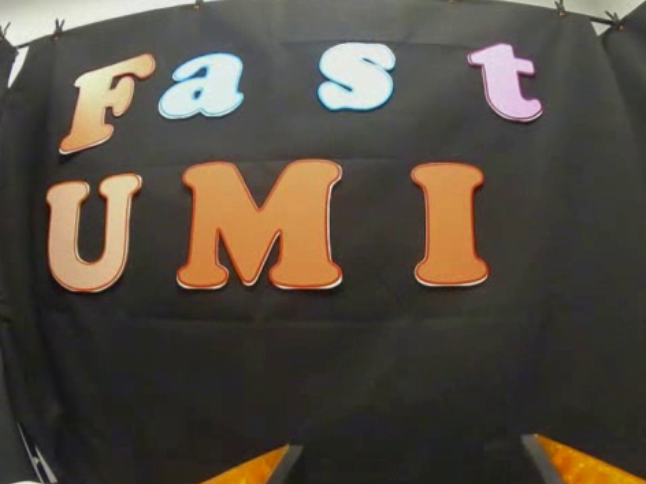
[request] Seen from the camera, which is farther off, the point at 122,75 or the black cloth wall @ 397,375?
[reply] The point at 122,75.
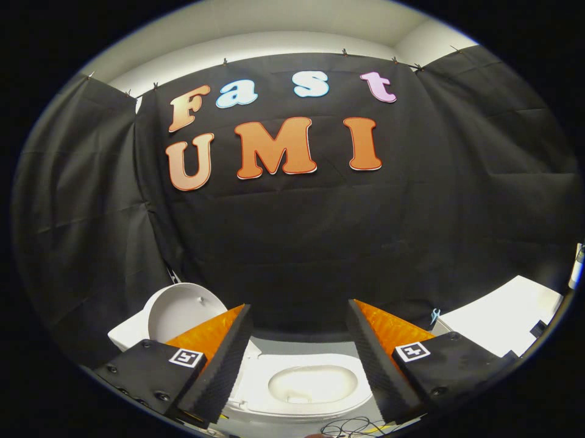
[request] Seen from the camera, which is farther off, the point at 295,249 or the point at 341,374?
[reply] The point at 295,249.
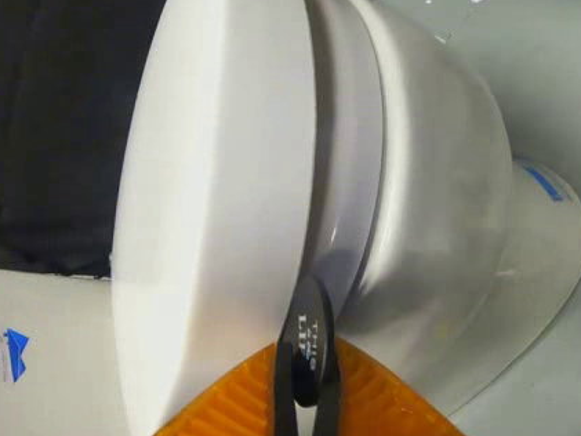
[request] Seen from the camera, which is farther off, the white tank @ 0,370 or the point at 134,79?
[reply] The point at 134,79.
